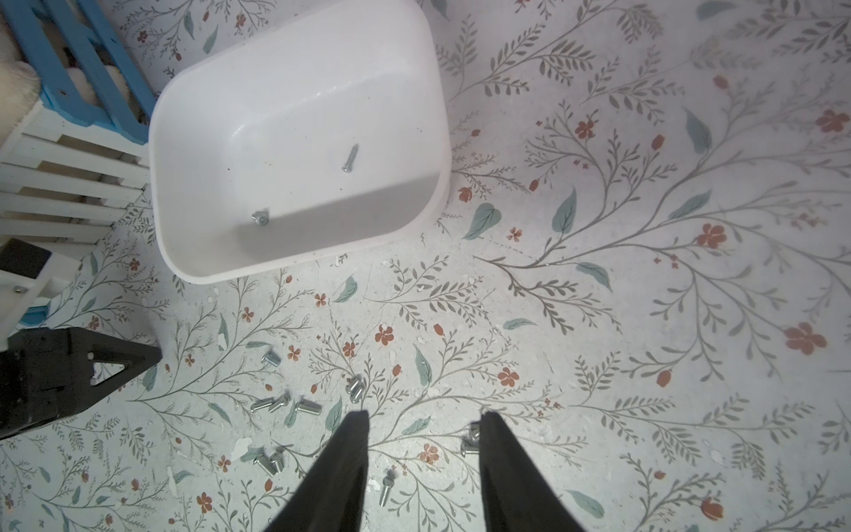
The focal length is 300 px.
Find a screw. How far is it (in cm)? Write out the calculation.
Location: (388, 479)
Edge pixels: (384, 506), (389, 474)
Apparent size = sqrt((389 - 384)^2 + (506 - 474)^2) = 32 px
Real size ≈ 2.6 cm
Distance = focal length * real size / apparent size = 300 * 2.6 / 32 = 24.4 cm
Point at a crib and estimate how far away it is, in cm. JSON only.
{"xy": [75, 150], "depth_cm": 26.6}
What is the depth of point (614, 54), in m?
0.218
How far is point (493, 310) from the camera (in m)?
0.235
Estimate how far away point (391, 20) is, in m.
0.210
